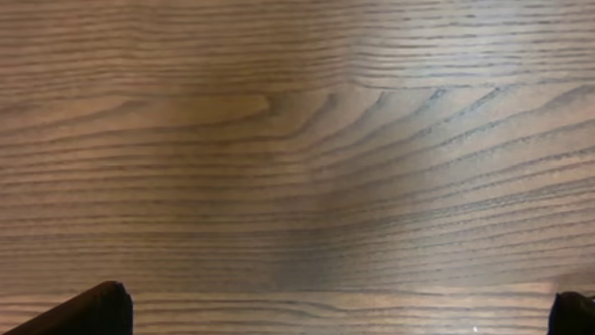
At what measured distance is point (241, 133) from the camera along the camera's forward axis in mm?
265

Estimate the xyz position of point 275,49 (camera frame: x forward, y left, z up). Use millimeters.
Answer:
(253, 12, 68)

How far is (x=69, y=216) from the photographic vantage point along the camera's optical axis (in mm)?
291

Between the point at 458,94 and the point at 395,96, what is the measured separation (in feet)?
0.119

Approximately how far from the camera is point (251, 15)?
0.252 metres

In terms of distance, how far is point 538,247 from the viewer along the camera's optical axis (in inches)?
9.87

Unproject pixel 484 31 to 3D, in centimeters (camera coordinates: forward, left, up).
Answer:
(23.4, -10.4, 7.6)

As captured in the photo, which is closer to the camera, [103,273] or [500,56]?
[500,56]

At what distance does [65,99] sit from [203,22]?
3.83 inches

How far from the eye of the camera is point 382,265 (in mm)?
267

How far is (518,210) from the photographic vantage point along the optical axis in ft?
0.816

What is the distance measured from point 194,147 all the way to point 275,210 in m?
0.062

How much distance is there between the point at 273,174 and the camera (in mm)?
266

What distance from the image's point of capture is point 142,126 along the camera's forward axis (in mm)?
273

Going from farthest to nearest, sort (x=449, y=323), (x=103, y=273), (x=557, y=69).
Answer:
1. (x=103, y=273)
2. (x=449, y=323)
3. (x=557, y=69)

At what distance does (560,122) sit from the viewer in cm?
23.6

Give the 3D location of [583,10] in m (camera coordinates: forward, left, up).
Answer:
(0.224, -0.158, 0.087)

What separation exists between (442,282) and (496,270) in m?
0.033

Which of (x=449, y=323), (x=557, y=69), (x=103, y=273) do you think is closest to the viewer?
(x=557, y=69)

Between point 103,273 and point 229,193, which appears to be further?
point 103,273

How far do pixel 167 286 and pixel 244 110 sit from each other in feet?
0.404

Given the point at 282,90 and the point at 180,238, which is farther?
the point at 180,238

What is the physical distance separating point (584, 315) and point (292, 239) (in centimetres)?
20.2
